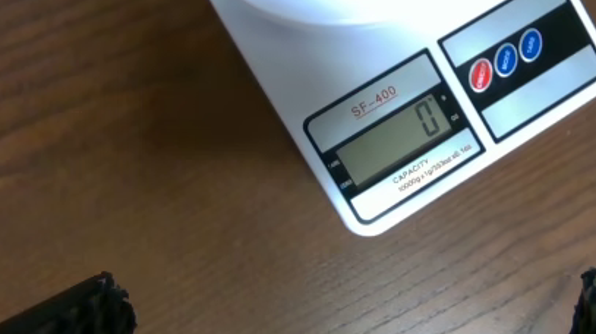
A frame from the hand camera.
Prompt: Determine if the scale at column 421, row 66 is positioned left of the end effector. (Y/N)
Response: N

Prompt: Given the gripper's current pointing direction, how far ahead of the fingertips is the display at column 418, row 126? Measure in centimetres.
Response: roughly 13 cm

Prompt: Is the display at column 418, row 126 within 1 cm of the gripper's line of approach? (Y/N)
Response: N

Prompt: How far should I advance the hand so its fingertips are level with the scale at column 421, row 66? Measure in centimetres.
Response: roughly 14 cm

